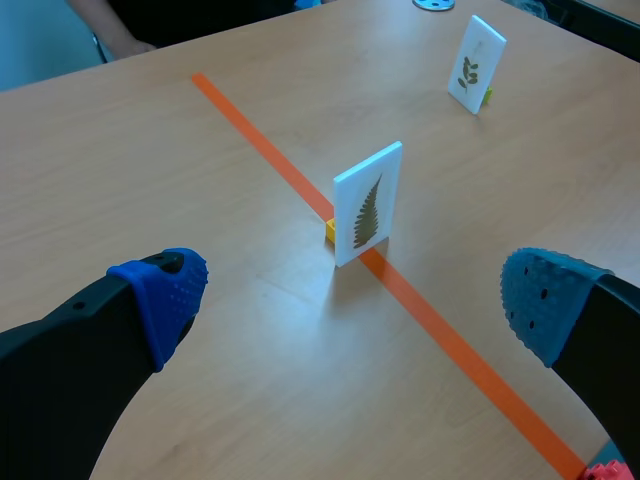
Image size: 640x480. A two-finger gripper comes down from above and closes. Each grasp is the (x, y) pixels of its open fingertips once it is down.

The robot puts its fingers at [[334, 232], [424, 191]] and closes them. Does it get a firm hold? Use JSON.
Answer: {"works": false, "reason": "misses"}

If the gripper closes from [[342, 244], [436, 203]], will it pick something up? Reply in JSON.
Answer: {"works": false, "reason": "misses"}

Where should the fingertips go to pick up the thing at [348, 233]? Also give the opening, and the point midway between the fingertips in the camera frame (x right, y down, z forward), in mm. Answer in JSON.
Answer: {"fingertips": [[321, 214], [407, 169]], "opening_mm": 88, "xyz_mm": [34, -45, 309]}

